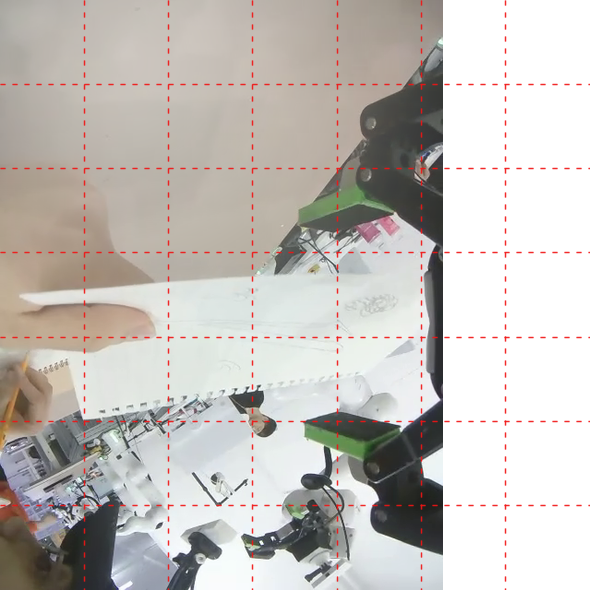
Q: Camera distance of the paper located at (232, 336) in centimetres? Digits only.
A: 17.0
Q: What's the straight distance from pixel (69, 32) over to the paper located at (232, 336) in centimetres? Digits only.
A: 17.9
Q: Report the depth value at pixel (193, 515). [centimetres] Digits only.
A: 219.1
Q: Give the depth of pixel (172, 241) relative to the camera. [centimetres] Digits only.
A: 35.6
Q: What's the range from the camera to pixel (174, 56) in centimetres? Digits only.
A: 16.7
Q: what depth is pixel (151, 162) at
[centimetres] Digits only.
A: 23.9
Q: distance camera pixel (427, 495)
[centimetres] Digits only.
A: 8.1
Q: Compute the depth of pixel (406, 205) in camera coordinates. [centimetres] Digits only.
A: 7.8
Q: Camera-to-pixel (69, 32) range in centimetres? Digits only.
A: 11.5
